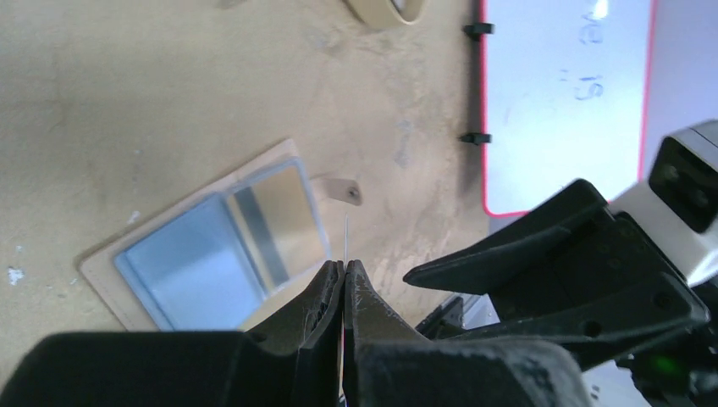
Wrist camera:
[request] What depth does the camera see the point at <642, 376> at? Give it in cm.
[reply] Close to 27.1 centimeters.
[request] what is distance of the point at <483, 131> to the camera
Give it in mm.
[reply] It's about 543 millimeters away.
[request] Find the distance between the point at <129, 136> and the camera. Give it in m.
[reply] Somewhere near 0.193 meters.
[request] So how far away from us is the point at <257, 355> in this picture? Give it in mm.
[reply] Its depth is about 37 millimeters.
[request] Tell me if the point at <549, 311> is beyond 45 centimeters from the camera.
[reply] no
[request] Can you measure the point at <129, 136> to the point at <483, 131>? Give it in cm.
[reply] Close to 46.9 centimeters.
